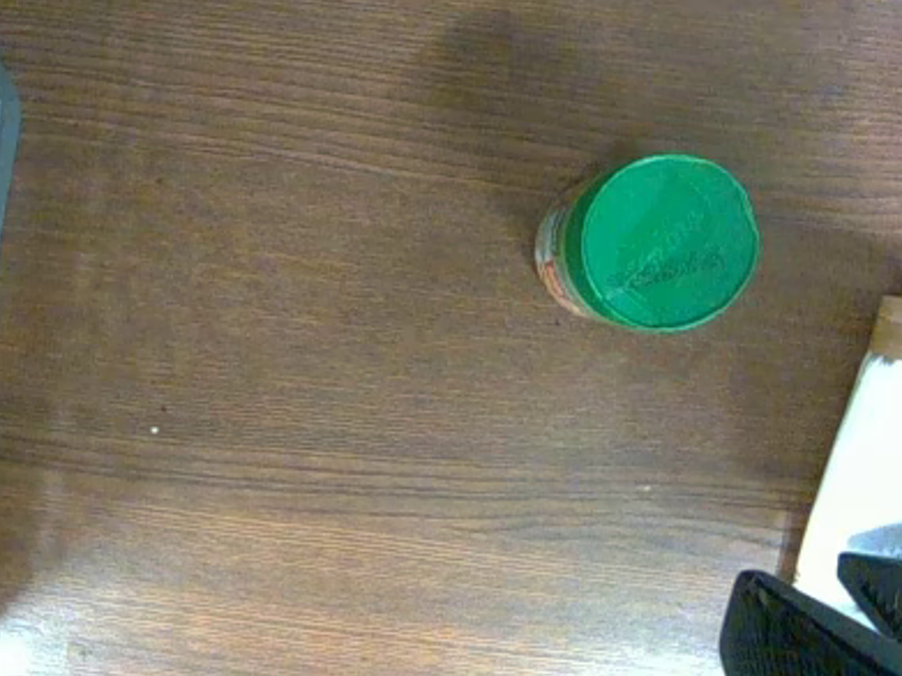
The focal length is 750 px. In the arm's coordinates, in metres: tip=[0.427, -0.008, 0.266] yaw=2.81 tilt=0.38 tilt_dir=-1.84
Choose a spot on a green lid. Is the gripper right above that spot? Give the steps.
Green lid: pixel (663, 229)
Spot straight below the gripper: (372, 380)
Error right in the image ≈ 0.107 m
Error up in the image ≈ 0.067 m
Image right, in the arm's axes = (cos(yaw), sin(yaw)) = (cos(2.81), sin(2.81)) = (-0.946, 0.326)
Image up, in the arm's axes = (-sin(yaw), cos(yaw)) = (-0.326, -0.946)
Move = error right · image right + error up · image up = 0.107 · (-0.946, 0.326) + 0.067 · (-0.326, -0.946) = (-0.123, -0.028) m
Goal = tip + move = (0.427, -0.008) + (-0.123, -0.028) = (0.304, -0.036) m
Distance to move = √((-0.123)² + (-0.028)²) = 0.126 m
Lined up (within 0.02 m)? 0.126 ≥ 0.02, so no
